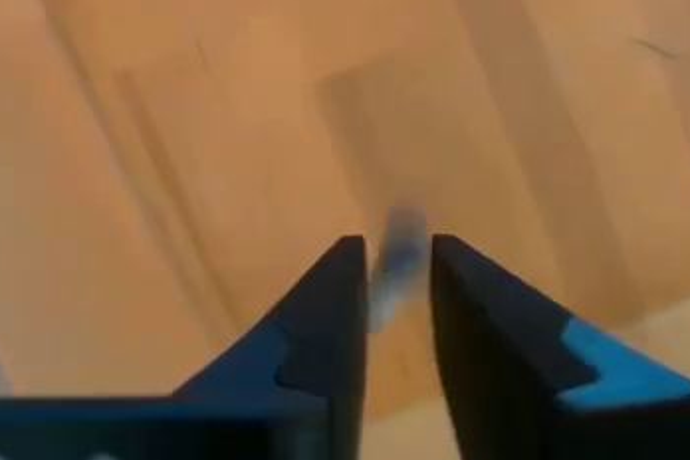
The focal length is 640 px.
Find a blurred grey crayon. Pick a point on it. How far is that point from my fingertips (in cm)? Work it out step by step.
Where the fingertips would meet: at (407, 262), depth ≈ 10.9 cm
Blurred grey crayon: at (395, 260), depth ≈ 17.9 cm
Ahead = object depth - fingertip depth = 17.9 - 10.9 = 7.0 cm
Right of the fingertips ≈ 0.3 cm
Down from the fingertips ≈ 1.2 cm
Distance = √(ahead² + right² + down²) = √(7.0² + 0.3² + 1.2²) = 7.1 cm
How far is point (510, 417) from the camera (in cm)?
6.7
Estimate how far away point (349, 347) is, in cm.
7.3
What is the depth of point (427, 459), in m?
0.189
